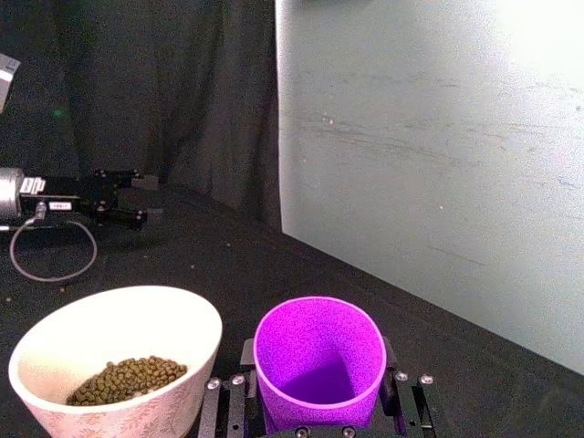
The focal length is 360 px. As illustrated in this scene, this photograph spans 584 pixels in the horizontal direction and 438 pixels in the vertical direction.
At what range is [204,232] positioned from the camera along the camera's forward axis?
2.093 feet

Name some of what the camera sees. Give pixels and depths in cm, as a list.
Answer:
- bowl (118, 360): 30.7 cm
- cup (317, 357): 16.6 cm

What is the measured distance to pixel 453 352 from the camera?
0.37 meters

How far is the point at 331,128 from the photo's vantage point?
90.2cm

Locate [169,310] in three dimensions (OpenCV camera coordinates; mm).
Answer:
(-106, 79, 311)

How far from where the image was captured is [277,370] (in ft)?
0.54

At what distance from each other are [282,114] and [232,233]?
517 mm

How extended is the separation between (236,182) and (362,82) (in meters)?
0.43

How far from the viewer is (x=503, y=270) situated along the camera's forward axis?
0.66 metres

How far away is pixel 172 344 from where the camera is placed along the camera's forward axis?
314 mm

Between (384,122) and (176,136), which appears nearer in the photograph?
(384,122)

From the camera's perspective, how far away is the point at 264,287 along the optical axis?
473 mm

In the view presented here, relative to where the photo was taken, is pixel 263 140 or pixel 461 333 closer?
pixel 461 333

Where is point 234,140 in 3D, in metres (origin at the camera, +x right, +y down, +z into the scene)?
(-0.158, -0.220, 0.994)

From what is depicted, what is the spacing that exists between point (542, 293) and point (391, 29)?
581 mm

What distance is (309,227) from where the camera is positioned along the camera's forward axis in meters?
1.04

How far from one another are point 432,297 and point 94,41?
0.92 meters

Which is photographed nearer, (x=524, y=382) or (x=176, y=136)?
(x=524, y=382)
